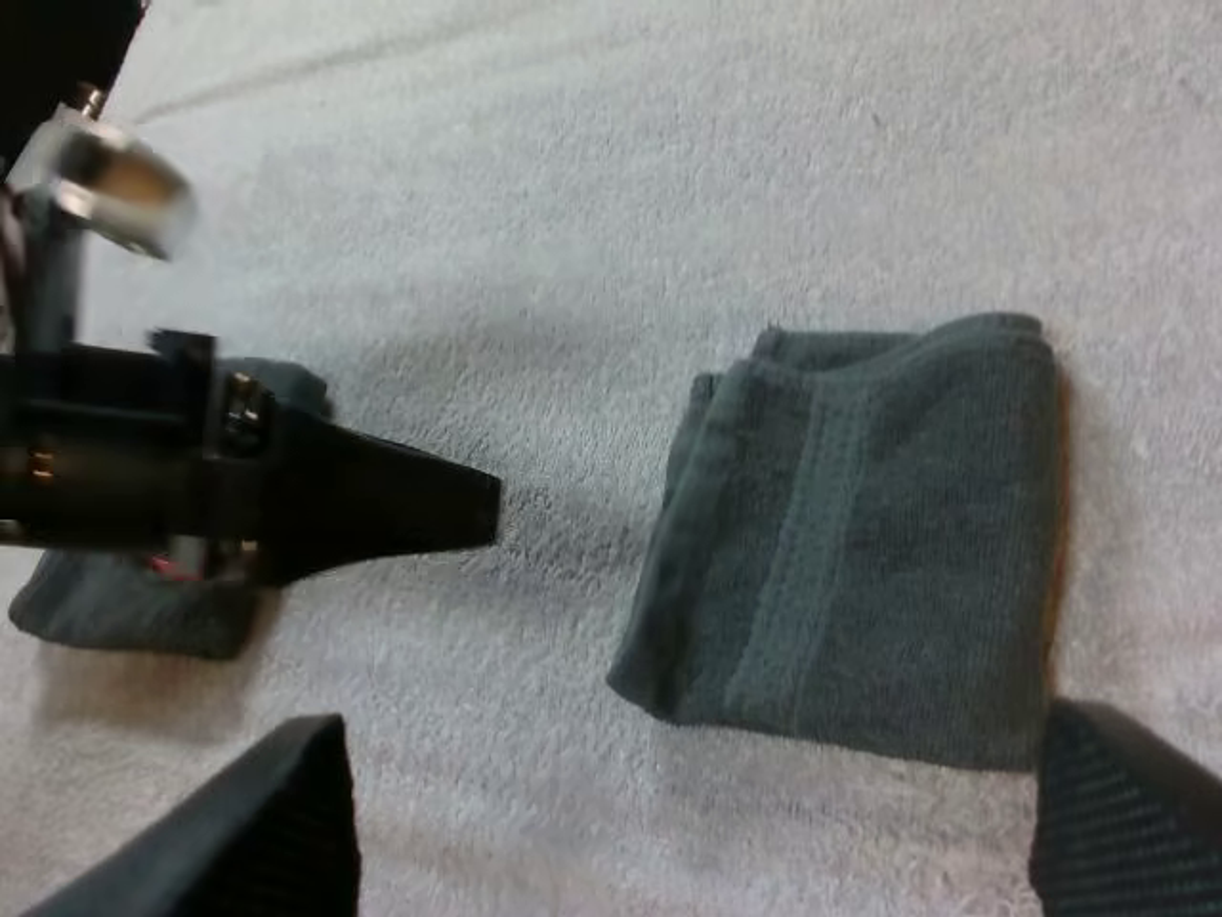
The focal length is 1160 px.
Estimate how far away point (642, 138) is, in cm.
51.4
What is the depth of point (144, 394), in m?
0.322
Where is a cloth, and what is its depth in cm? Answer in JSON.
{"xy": [506, 214], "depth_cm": 53.7}
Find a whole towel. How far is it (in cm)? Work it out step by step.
Position in the image: (846, 577)
Endpoints: (819, 741), (881, 335)
Size in the image = √((881 − 819)² + (741 − 335)²) = 411 px
Actual size ≈ 14.6 cm
Depth = focal length × actual size ÷ size in the image = 1160 × 14.6 ÷ 411 = 41.2 cm
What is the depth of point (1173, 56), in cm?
41.2
